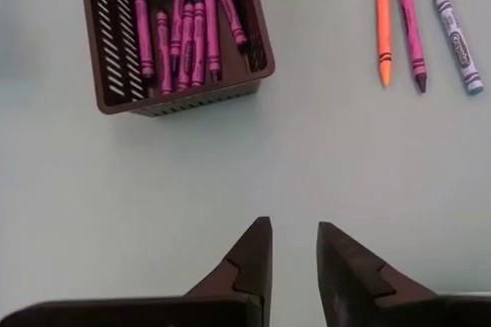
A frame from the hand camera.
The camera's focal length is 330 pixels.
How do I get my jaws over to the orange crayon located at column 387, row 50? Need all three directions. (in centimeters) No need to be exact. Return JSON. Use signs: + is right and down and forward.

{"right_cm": 8, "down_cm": -6, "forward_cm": 16}

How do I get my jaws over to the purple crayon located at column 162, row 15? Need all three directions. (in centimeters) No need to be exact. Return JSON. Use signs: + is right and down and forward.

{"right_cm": -9, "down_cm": -9, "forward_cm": 19}

